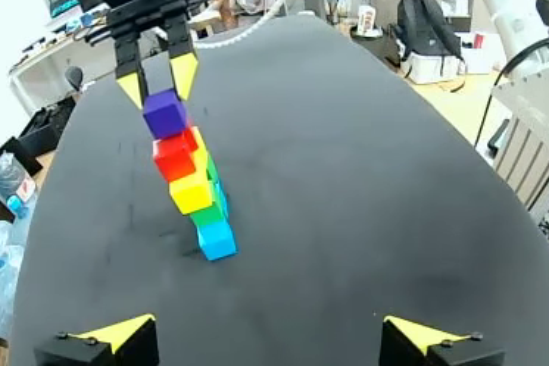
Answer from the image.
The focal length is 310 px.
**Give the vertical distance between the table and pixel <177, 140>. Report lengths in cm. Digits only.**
12.0

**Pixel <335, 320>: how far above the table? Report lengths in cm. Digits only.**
0.0

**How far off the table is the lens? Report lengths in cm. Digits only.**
27.1

